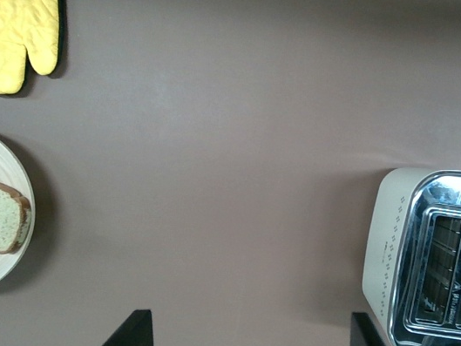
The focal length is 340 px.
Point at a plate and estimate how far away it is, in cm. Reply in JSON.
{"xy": [10, 171], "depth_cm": 56.1}
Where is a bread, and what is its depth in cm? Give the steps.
Position in the image: (11, 206)
Edge pixels: (13, 188), (13, 252)
Size in the image = 252 - 188 = 64 px
Real size ~ 10.9 cm
Depth = focal length * real size / size in the image = 340 * 10.9 / 64 = 57.9 cm
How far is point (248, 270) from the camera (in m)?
0.604
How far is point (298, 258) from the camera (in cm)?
59.9
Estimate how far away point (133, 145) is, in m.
0.589
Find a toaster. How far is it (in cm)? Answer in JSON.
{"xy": [450, 230], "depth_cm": 43.0}
